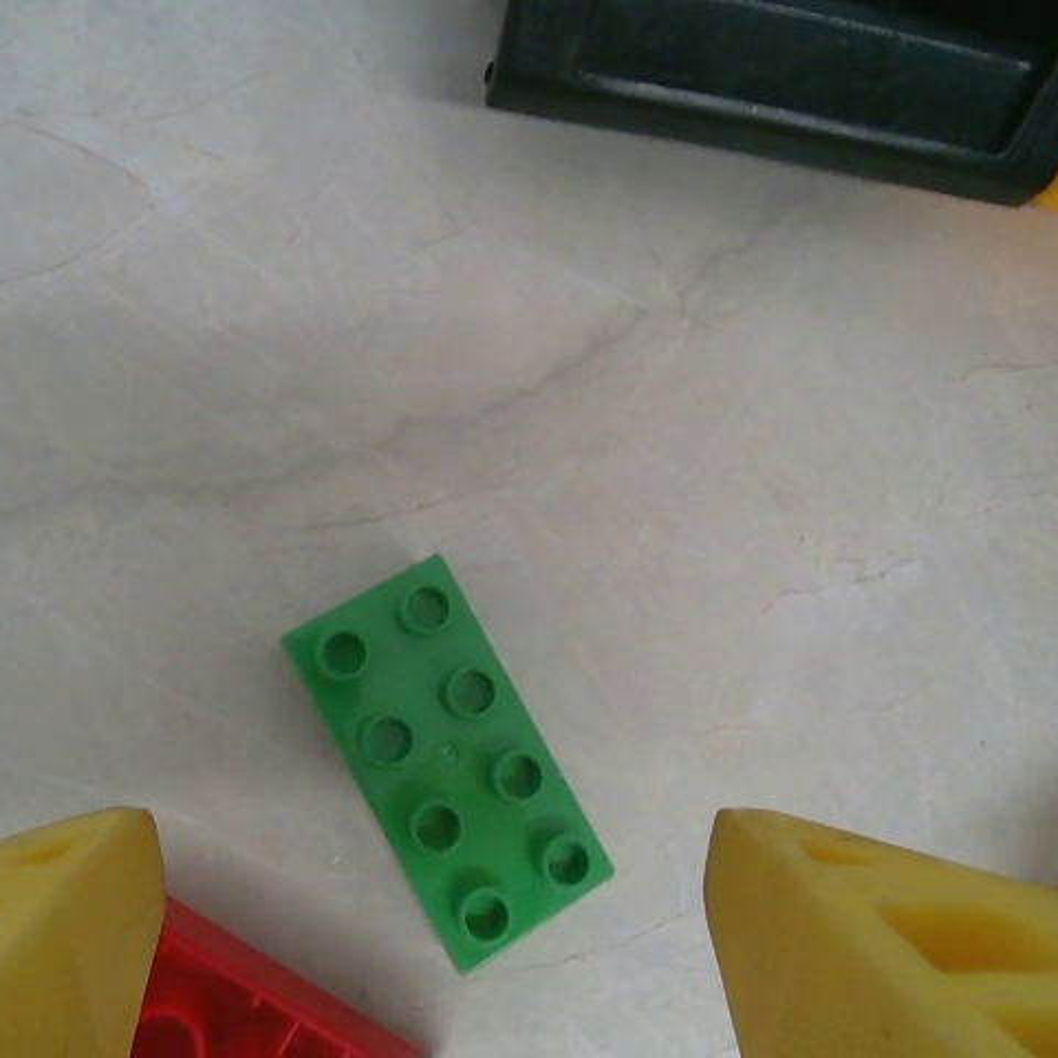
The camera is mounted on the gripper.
Question: If the green lego at (481, 821) is going to bump into the red lego at (223, 1001) by moving sideways, it has to move which way in the picture, left or right? Answer in JSON.
Answer: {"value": "left"}

Question: Viewed in portrait after a clockwise quarter-turn, does the red lego at (223, 1001) lie toward the bottom or top? Answer in JSON.
Answer: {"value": "top"}

